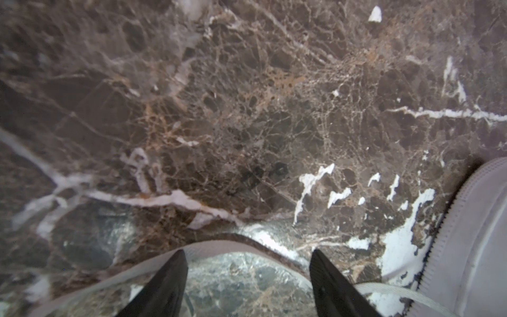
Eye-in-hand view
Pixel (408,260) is 0.0 cm above the countertop.
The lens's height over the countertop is 9.3 cm.
